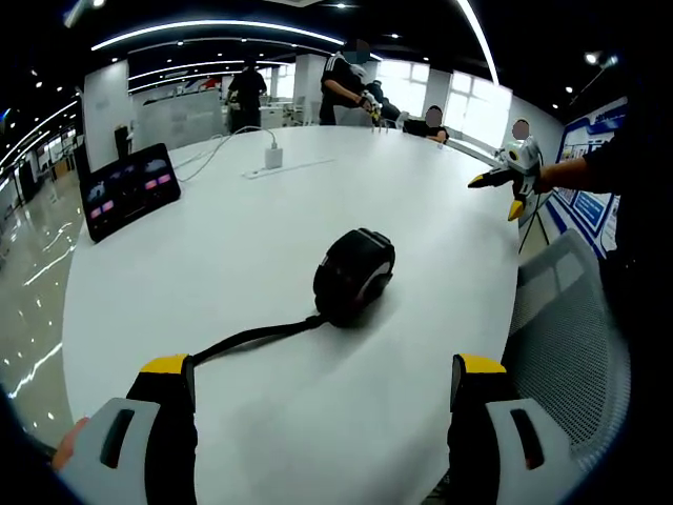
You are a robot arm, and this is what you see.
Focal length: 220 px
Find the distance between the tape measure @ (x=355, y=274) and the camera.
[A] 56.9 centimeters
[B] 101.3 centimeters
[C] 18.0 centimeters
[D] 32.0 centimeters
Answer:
C
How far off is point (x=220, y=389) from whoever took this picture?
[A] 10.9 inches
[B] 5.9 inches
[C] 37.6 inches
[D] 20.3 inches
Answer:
B
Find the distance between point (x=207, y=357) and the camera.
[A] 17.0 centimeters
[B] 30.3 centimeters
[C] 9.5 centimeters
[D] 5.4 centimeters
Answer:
A
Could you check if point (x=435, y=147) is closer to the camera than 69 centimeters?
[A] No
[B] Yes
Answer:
A
